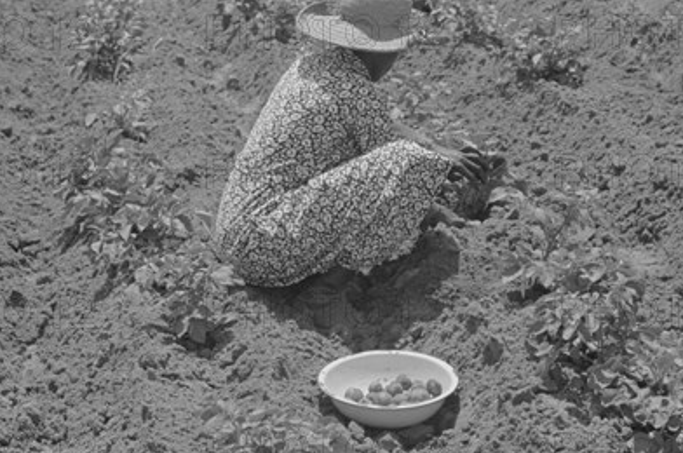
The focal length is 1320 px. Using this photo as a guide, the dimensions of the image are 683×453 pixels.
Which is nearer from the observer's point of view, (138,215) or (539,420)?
(539,420)

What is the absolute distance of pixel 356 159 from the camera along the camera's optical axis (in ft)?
19.0

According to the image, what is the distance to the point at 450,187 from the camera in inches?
254

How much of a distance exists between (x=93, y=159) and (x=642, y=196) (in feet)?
9.60

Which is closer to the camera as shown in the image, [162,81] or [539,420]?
[539,420]

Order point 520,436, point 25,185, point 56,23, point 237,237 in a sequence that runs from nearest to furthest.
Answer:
point 520,436, point 237,237, point 25,185, point 56,23

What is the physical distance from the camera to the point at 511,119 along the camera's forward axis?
7703mm

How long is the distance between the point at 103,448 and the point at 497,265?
1.98 meters

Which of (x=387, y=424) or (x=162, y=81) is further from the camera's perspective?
(x=162, y=81)

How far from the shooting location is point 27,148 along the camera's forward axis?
8.04 m

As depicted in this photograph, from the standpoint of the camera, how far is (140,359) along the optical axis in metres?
5.46

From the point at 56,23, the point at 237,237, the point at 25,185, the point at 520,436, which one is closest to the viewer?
the point at 520,436

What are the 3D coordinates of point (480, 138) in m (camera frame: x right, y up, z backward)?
(0.73, 0.46, -6.95)

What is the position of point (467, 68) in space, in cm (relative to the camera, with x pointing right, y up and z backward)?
(81, 101, -841)

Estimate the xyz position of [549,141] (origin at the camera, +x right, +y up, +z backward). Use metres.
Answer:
(1.17, 0.48, -7.40)

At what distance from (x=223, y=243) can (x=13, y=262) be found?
1.37m

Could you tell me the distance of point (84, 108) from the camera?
8.46m

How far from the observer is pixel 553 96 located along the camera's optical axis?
7.69 metres

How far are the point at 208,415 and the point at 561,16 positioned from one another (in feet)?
18.5

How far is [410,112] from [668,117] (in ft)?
4.80

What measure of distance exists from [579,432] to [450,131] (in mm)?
2656

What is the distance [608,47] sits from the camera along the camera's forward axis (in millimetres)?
8567

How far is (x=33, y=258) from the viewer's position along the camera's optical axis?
269 inches
